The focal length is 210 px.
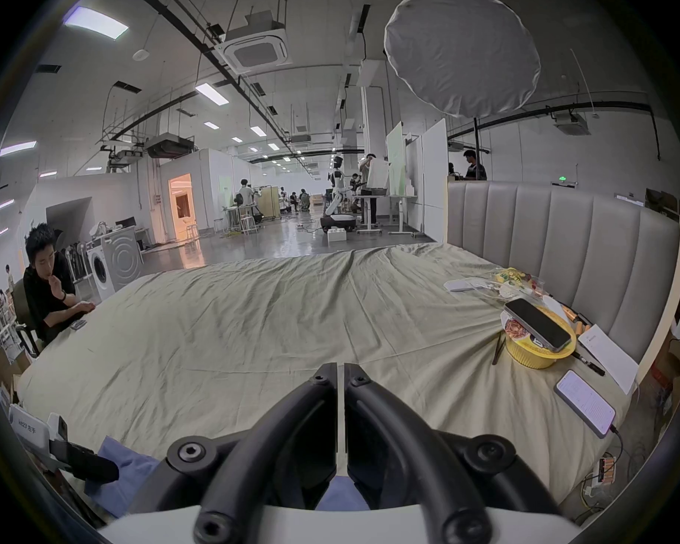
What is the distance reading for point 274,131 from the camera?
631.0 cm

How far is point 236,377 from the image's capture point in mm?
327

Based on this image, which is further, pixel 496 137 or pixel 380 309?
pixel 496 137

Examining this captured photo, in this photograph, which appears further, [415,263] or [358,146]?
[358,146]

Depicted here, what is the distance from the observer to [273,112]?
5951mm

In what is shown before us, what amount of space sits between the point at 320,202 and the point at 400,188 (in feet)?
12.05

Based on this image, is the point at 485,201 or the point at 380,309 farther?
the point at 485,201

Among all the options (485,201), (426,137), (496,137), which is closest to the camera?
(485,201)

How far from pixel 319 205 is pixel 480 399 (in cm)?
710.6

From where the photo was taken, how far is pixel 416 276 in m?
0.70

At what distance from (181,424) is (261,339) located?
0.828ft

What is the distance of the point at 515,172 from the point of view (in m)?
5.46

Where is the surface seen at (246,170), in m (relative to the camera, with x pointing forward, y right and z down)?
(6.716, -3.436, -3.735)

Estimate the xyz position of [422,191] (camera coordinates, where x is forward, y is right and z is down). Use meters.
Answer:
(3.249, 1.396, -1.380)

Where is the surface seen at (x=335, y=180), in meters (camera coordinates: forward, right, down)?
(3.865, -0.095, -1.776)

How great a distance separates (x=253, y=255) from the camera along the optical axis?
3.38 m

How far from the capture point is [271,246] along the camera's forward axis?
148.06 inches

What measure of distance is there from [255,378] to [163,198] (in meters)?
8.23

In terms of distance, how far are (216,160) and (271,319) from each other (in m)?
7.70

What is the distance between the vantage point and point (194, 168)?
5.38 metres

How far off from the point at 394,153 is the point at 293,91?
4.46 metres

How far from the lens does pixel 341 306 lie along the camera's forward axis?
21.88 inches

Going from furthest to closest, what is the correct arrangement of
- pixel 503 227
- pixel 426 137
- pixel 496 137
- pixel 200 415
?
1. pixel 496 137
2. pixel 426 137
3. pixel 503 227
4. pixel 200 415
